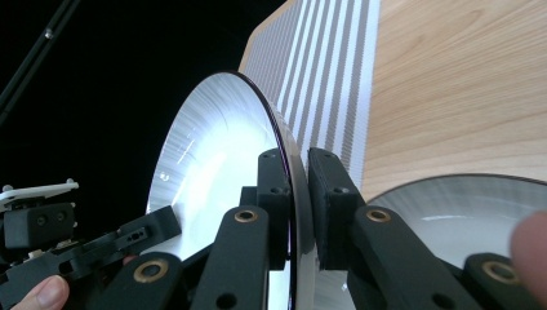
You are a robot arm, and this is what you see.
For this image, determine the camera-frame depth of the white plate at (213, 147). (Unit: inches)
The depth is 7.7in.
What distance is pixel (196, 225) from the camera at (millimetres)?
Approximately 197mm.
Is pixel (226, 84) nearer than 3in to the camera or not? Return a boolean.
False
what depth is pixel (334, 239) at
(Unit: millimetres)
It's 76mm away.
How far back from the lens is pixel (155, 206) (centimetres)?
Pixel (155, 206) sits about 21.9cm away.
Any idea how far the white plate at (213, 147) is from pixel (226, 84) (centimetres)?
About 4.7cm.
